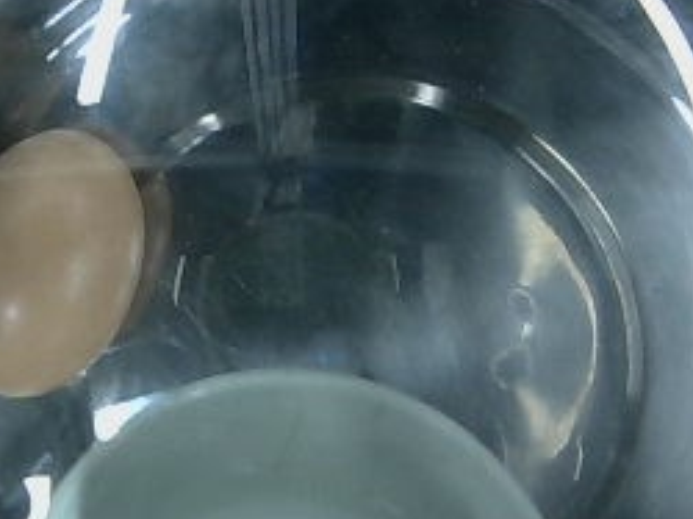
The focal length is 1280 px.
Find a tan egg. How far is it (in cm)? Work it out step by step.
Pixel: (42, 270)
Endpoints: (21, 395), (65, 132)
Apparent size = sqrt((65 - 21)^2 + (395 - 132)^2) = 267 px
True size: about 5.6 cm
Distance = focal length * true size / apparent size = 1280 * 5.6 / 267 = 26.8 cm
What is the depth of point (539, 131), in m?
0.269
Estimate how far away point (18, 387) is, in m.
0.271
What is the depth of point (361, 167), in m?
0.283
